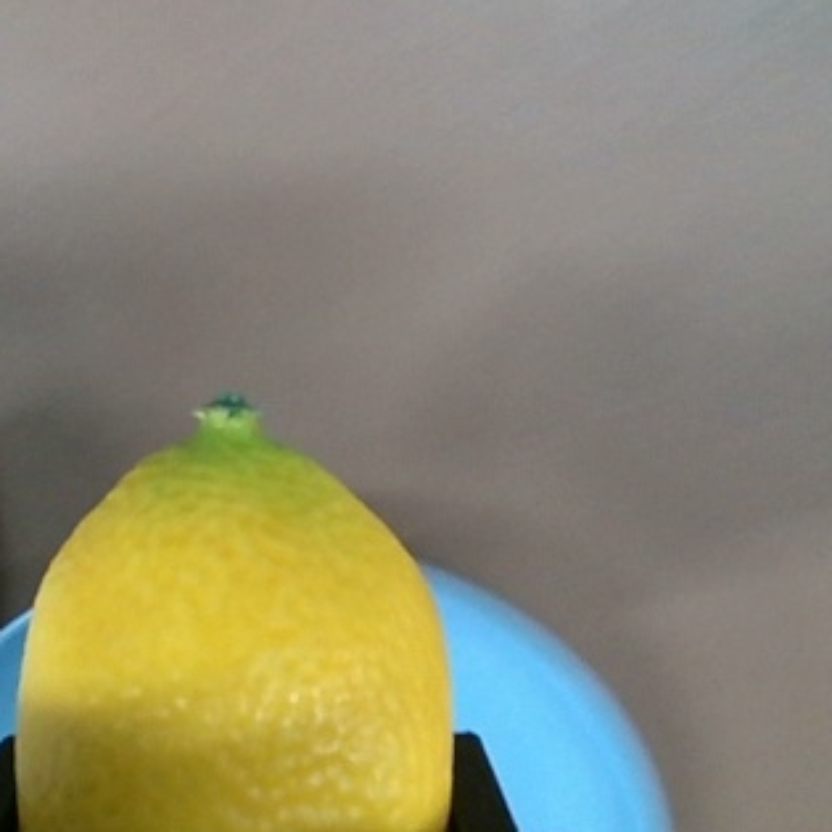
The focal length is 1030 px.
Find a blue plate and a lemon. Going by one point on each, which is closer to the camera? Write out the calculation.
Blue plate: at (571, 759), depth ~ 25.5 cm
Lemon: at (236, 693), depth ~ 11.4 cm
Comparison: 11.4 < 25.5
Answer: lemon
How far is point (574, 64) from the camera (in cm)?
22.5
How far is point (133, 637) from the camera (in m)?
0.117
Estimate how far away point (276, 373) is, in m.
0.249
